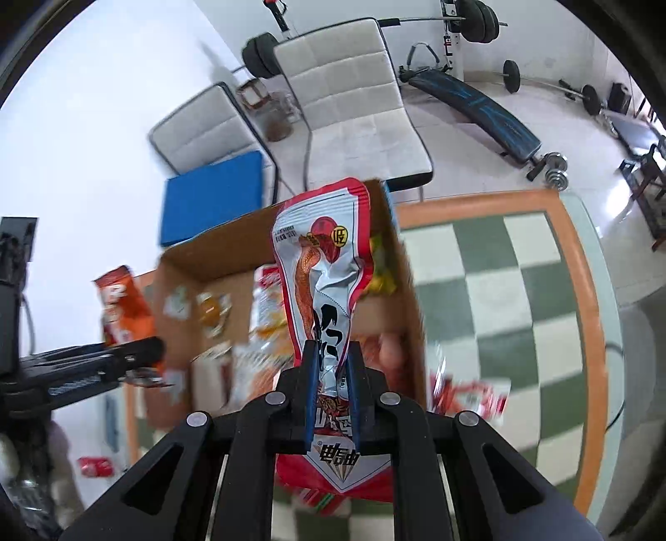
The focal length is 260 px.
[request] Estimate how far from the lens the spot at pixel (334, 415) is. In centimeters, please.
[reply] Depth: 10.8 cm.
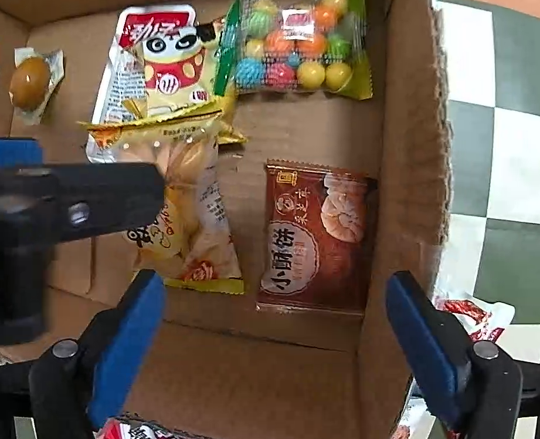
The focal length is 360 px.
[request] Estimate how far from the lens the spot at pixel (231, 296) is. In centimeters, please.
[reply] Depth: 23.1 cm.
